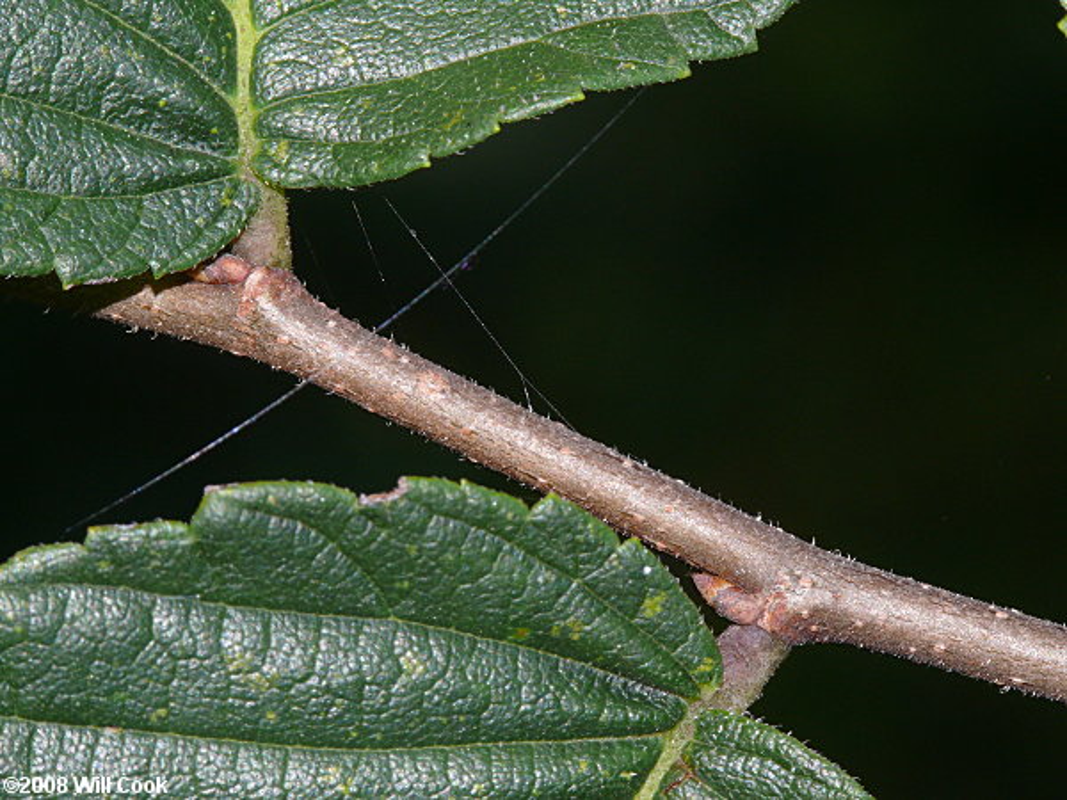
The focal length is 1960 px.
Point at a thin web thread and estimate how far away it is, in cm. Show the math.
Location: (388, 322)
Edges: (63, 530), (639, 93)
Size in the image = sqrt((639 - 63)^2 + (530 - 93)^2) = 723 px
Actual size ≈ 2.2 cm
Depth = focal length * actual size / size in the image = 1960 * 2.2 / 723 = 6.0 cm
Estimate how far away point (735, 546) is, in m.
0.050
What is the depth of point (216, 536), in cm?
4.6
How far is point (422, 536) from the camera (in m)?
0.047
